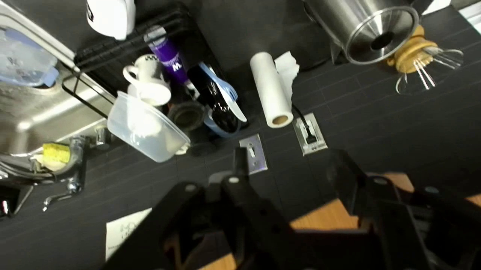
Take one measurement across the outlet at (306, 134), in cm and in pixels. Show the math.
Actual span ≈ 6.4 cm
Edge pixels: (297, 138), (320, 130)
Span in the image = √((320 - 297)² + (138 - 130)²) = 24 px
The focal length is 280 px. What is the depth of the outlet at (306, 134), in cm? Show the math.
Distance from the camera = focal length · actual span / span in the image = 280 · 6.4 / 24 = 74.7 cm
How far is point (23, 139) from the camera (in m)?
0.959
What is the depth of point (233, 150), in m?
0.829
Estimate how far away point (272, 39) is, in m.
0.738
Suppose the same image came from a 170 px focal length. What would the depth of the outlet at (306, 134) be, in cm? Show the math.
Distance from the camera = focal length · actual span / span in the image = 170 · 6.4 / 24 = 45.3 cm
